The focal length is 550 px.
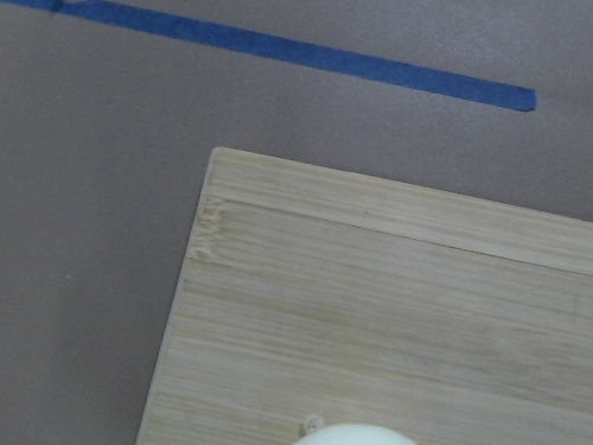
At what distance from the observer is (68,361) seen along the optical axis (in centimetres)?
19.8

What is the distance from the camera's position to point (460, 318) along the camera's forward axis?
186 millimetres

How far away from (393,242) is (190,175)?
8.1 centimetres

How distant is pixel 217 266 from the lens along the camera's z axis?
19.0 cm

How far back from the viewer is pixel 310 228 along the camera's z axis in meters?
0.192

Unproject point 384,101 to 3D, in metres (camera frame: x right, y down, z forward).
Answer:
(0.035, -0.048, 0.217)

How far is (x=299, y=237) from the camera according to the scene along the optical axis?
0.191 metres

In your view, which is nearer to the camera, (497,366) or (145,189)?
(497,366)

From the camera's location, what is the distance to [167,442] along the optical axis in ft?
0.584

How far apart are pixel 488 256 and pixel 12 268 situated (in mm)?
172

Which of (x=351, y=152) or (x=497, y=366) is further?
(x=351, y=152)

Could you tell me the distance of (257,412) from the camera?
0.180m

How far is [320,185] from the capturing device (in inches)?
7.70

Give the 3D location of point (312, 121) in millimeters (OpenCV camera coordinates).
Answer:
(6, -40, 215)

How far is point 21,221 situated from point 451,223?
6.23 inches

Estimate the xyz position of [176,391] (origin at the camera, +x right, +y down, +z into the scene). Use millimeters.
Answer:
(-40, 55, 181)

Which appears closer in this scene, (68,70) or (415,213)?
(415,213)

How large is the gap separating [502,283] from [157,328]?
12.4 cm

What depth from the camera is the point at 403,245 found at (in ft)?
0.626

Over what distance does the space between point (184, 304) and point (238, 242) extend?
28 mm

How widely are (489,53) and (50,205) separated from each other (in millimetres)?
182
